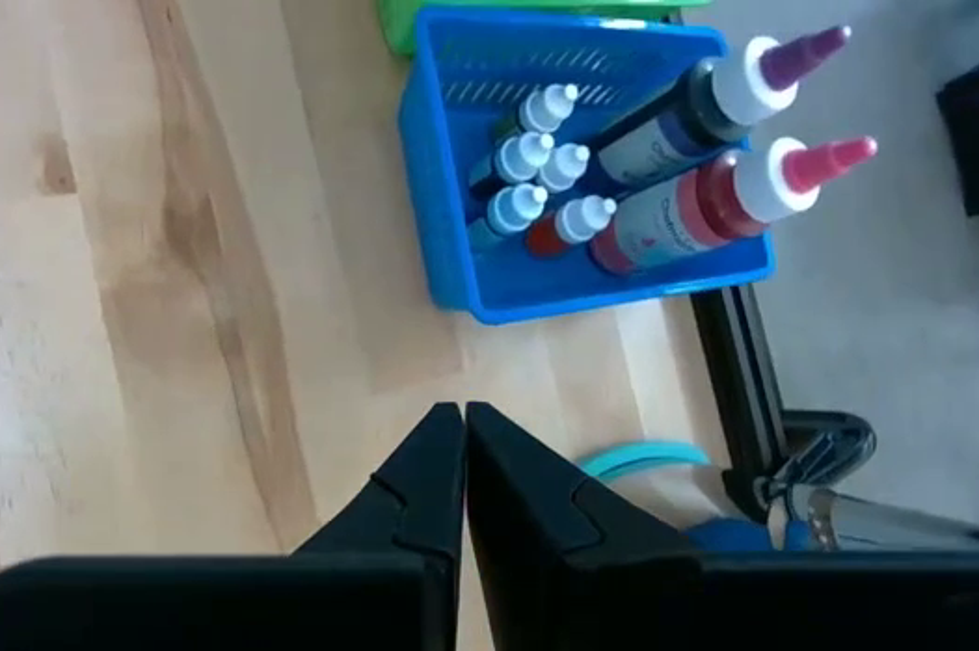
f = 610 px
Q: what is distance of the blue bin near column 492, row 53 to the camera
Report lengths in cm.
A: Roughly 23.7 cm.
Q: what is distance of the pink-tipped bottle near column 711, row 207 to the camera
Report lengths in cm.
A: Roughly 22.7 cm.
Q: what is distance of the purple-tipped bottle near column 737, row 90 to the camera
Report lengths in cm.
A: Roughly 21.4 cm.
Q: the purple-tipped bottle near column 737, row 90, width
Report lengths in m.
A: Around 0.032 m across.
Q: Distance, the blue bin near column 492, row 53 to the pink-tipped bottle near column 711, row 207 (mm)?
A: Close to 103 mm.
